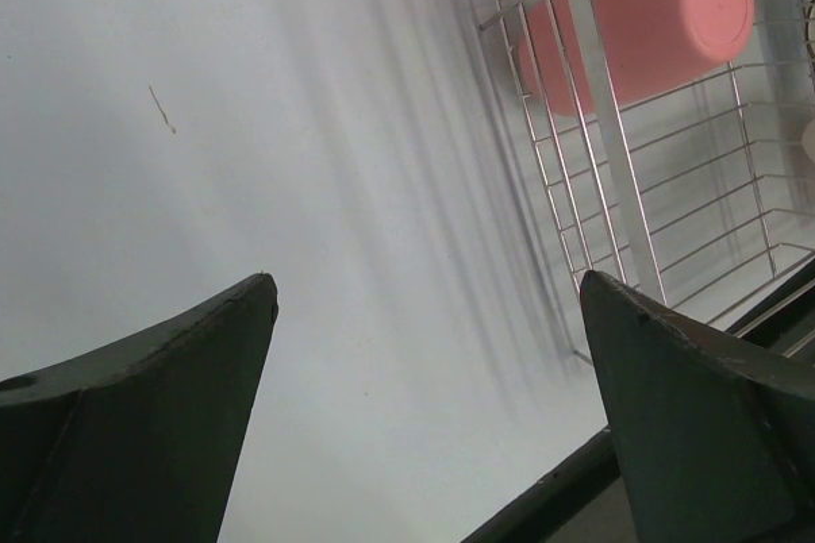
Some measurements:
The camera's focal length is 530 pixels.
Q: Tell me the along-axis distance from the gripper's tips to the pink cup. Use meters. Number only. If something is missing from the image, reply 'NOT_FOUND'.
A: 0.15
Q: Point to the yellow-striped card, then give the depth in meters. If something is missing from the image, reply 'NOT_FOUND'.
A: NOT_FOUND
